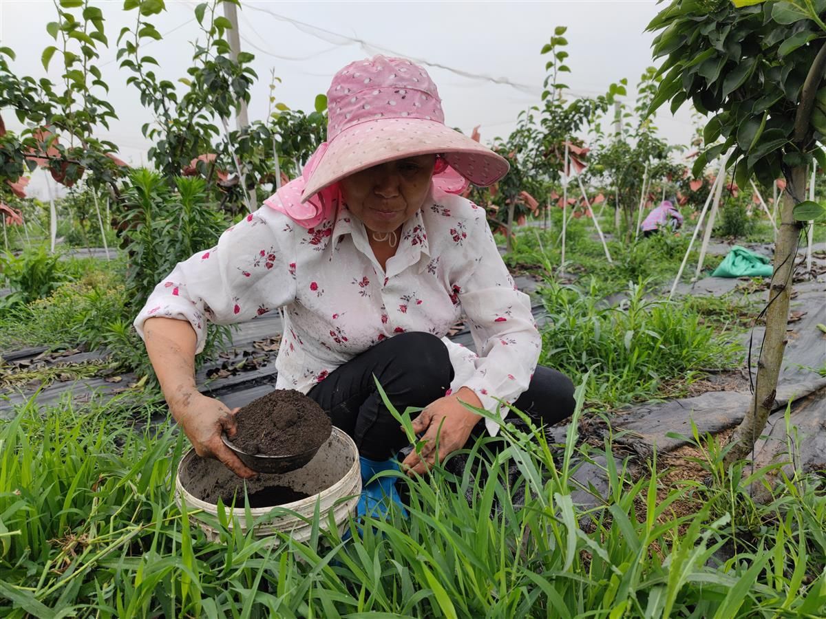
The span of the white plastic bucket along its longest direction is 29 centimeters.
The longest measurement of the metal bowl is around 14 centimeters.
